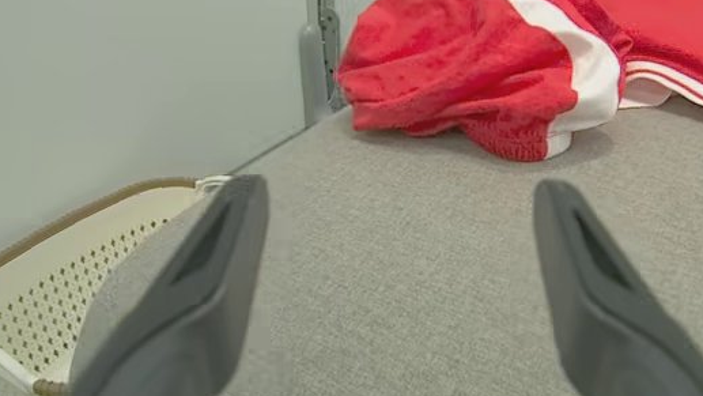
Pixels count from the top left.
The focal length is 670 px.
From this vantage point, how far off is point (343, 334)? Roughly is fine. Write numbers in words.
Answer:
twenty-nine centimetres
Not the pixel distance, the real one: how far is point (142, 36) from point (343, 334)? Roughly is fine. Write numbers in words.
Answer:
sixty centimetres
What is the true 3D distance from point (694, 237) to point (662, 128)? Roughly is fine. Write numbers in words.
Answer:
eleven centimetres
